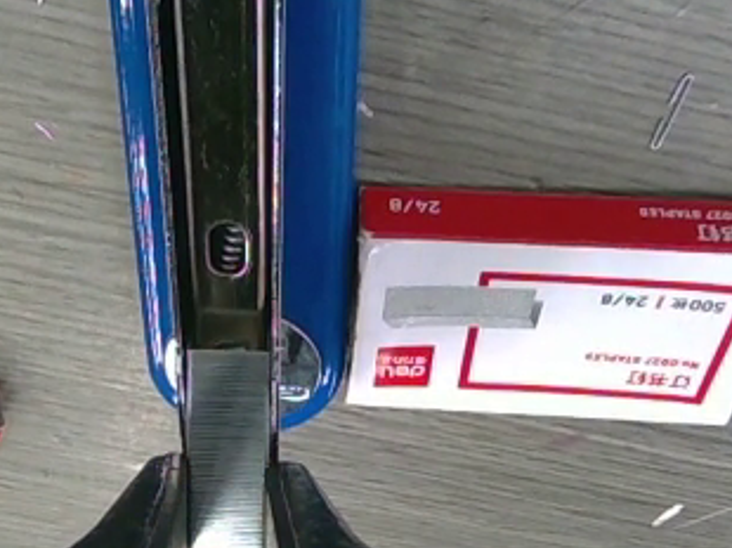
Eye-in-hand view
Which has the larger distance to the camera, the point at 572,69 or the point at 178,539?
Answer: The point at 572,69.
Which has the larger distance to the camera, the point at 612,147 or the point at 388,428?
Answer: The point at 388,428.
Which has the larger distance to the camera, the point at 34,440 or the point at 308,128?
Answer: The point at 34,440.
